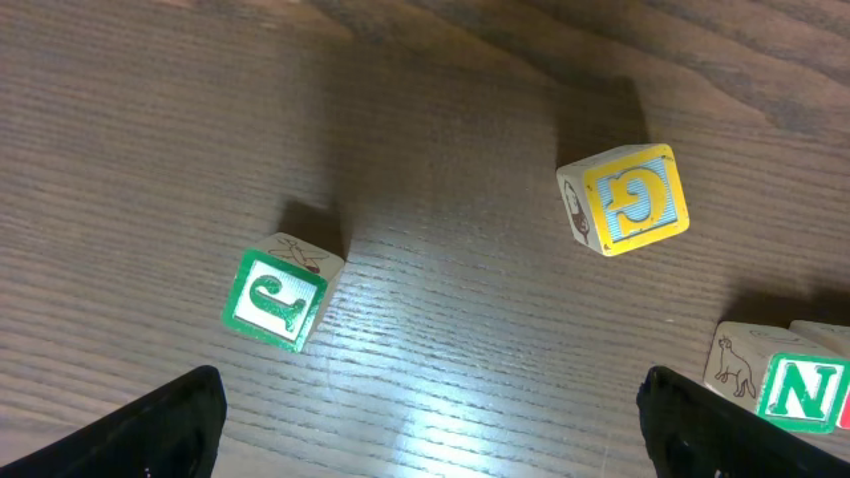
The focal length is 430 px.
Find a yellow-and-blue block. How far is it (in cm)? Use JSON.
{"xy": [623, 199], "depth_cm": 13.9}
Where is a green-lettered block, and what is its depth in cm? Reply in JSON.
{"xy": [276, 300], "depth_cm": 14.5}
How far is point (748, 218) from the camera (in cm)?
17.0
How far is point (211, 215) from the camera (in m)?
0.171
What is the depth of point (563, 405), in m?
0.185
